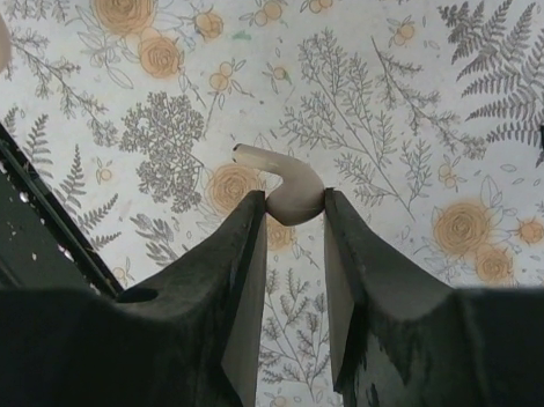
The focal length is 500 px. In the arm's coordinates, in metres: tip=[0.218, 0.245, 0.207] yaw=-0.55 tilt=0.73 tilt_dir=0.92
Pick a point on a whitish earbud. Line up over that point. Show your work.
Whitish earbud: pixel (294, 202)
Where the gripper would land: (294, 199)
Offset right in the image ≈ -0.001 m
Offset up in the image ≈ 0.002 m
Image right, in the arm's axes = (cos(yaw), sin(yaw)) = (cos(-0.55), sin(-0.55)) = (0.853, -0.523)
Image up, in the arm's axes = (-sin(yaw), cos(yaw)) = (0.523, 0.853)
Move = offset right · image right + offset up · image up = -0.001 · (0.853, -0.523) + 0.002 · (0.523, 0.853) = (0.000, 0.002) m
Target = tip + move = (0.218, 0.245) + (0.000, 0.002) = (0.218, 0.247) m
Distance to move = √(0.000² + 0.002²) = 0.002 m
Lined up to begin with (within 0.02 m)? 0.002 < 0.02, so yes
